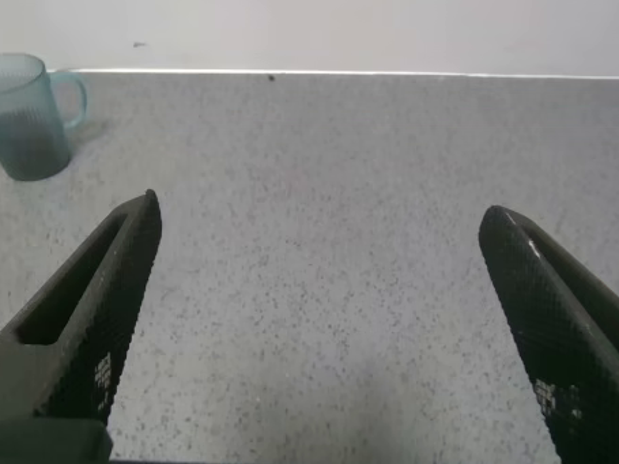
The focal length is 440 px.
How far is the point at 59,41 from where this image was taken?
1.980 feet

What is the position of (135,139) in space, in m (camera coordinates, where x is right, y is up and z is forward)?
(-0.213, 0.113, 0.529)

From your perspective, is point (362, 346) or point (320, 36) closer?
point (362, 346)

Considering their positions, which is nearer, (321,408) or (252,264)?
(321,408)

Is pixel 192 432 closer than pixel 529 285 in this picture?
No

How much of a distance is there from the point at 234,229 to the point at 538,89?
21.13 inches

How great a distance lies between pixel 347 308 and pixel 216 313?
11.2 centimetres

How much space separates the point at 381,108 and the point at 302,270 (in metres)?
0.313

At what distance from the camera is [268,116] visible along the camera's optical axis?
0.583m

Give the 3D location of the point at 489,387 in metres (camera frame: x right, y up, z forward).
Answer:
(0.137, -0.119, 0.345)

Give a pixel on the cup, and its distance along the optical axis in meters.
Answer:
(17, 113), 0.405 meters

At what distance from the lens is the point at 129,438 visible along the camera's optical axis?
0.295m

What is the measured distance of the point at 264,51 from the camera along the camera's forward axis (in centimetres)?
64.5

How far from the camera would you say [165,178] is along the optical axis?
0.482 m

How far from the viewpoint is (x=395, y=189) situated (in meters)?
0.497

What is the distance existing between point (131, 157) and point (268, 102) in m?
0.205

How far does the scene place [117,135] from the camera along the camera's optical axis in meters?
0.533

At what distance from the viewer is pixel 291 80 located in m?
0.656
